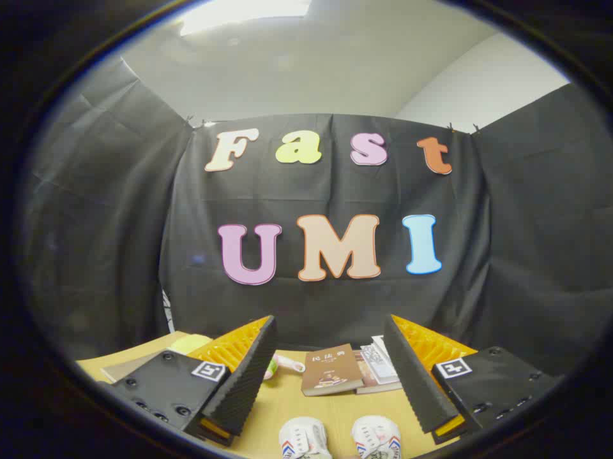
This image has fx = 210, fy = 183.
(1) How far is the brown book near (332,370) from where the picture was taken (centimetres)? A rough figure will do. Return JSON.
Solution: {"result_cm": 47}
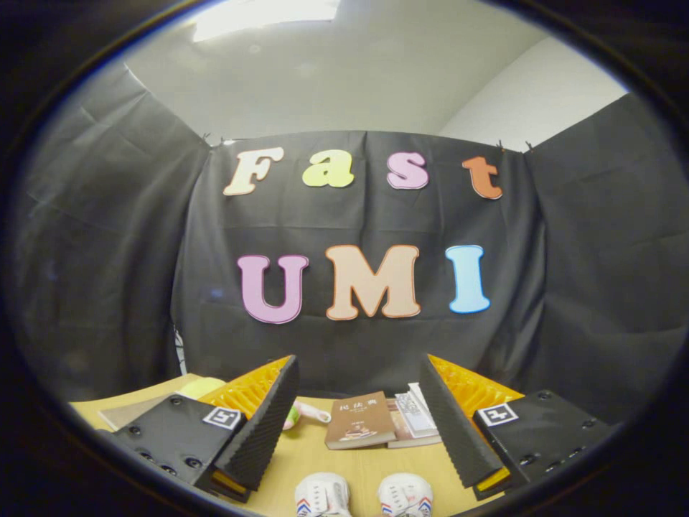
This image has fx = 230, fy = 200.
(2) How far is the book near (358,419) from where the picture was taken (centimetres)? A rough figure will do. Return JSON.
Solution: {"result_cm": 47}
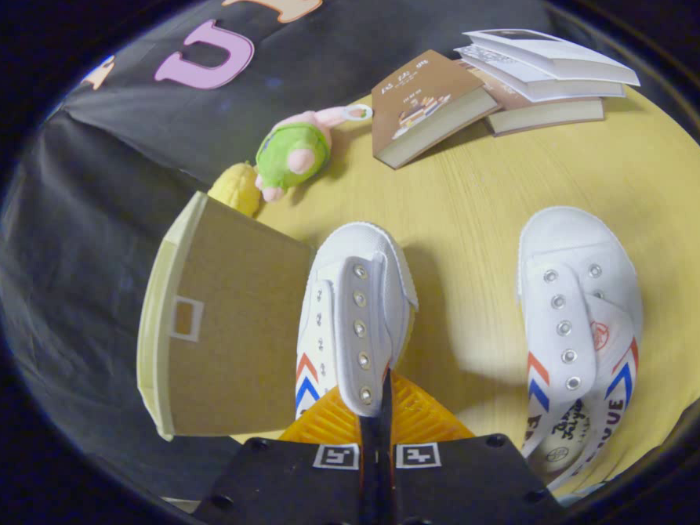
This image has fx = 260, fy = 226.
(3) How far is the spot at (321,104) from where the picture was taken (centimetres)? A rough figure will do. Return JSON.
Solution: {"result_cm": 62}
